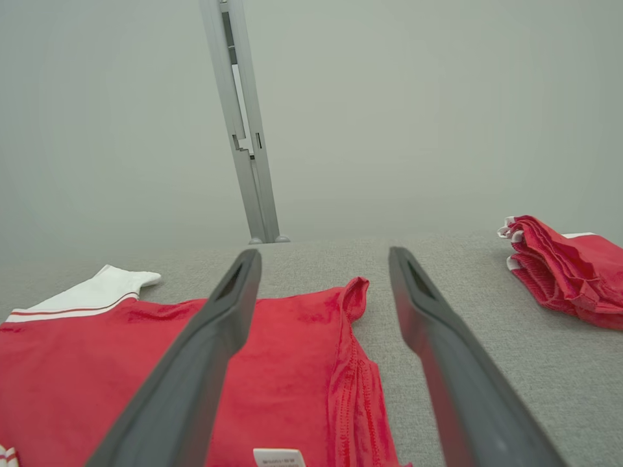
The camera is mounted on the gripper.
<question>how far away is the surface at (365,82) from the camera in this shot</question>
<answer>In camera coordinates, the surface at (365,82) has a depth of 672 mm.</answer>
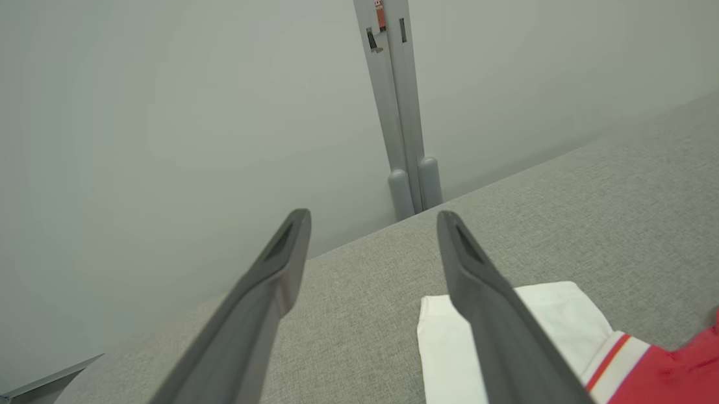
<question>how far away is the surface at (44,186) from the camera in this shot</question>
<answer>In camera coordinates, the surface at (44,186) has a depth of 469 mm.</answer>
